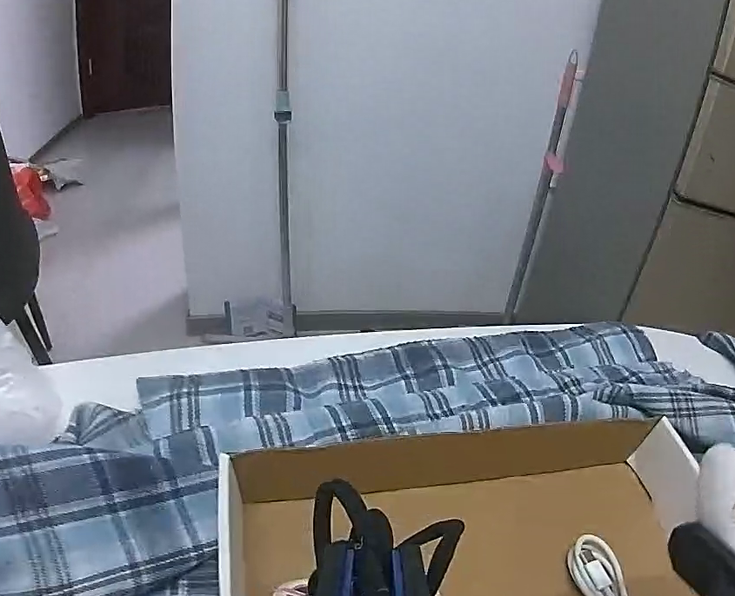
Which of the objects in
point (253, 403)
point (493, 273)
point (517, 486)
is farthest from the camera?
point (493, 273)

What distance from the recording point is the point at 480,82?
1.184m

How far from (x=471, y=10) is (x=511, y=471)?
112.8 cm

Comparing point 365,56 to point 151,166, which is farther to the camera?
point 151,166

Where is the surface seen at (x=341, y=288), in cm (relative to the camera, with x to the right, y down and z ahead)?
(-7.1, -2.6, 146.2)

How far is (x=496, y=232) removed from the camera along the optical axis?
1411 millimetres

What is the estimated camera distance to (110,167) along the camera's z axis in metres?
2.638

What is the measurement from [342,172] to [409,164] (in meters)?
0.161

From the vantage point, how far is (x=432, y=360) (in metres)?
0.342

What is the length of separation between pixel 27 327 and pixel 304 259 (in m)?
0.709

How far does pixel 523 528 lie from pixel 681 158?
0.869 meters

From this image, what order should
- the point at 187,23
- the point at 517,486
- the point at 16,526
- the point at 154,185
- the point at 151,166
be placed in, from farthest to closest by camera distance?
the point at 151,166 → the point at 154,185 → the point at 187,23 → the point at 517,486 → the point at 16,526

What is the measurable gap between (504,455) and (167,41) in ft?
12.642

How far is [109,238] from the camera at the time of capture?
6.564ft

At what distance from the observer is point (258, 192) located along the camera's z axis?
50.35 inches

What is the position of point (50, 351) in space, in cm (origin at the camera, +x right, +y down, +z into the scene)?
(-97.3, 11.4, 143.5)

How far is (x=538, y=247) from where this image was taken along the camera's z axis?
145.5 cm

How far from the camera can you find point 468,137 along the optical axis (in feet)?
4.132

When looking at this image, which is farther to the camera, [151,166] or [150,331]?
[151,166]

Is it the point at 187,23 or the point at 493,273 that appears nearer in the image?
the point at 187,23

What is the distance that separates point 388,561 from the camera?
11.4 centimetres

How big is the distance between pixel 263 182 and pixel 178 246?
83.6 cm

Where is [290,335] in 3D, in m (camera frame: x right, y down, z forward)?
(-0.210, 0.101, 1.460)
